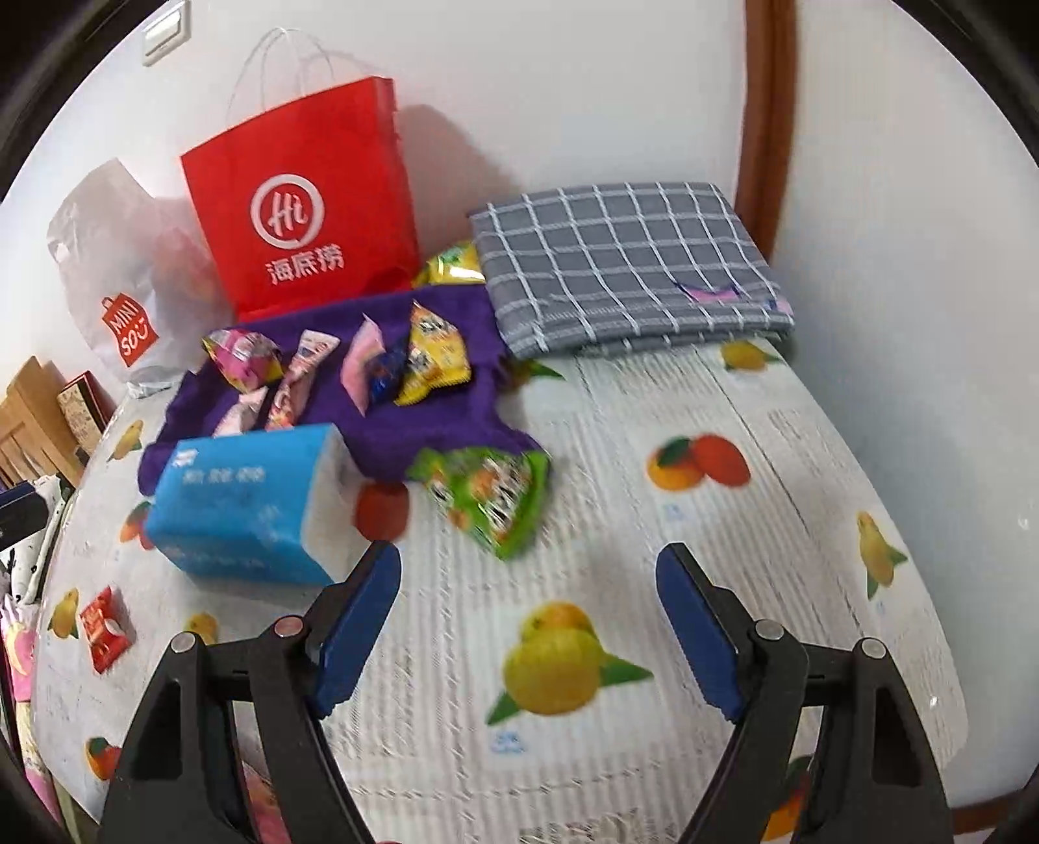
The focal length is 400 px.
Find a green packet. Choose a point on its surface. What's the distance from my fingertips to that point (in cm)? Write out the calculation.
Where the fingertips would meet: pixel (531, 552), depth ≈ 12.9 cm
Green packet: pixel (488, 493), depth ≈ 22.4 cm
Forward = object depth - fingertip depth = 22.4 - 12.9 = 9.5 cm
Right of the fingertips ≈ -2.3 cm
Down from the fingertips ≈ -0.8 cm
Total distance = √(forward² + right² + down²) = √(9.5² + (-2.3)² + (-0.8)²) = 9.8 cm
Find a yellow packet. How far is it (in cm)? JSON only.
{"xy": [438, 361], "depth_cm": 29.7}
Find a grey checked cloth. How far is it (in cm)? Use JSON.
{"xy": [589, 268], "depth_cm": 38.4}
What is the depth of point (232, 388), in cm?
34.7
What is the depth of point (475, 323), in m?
0.34
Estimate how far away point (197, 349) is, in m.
0.36
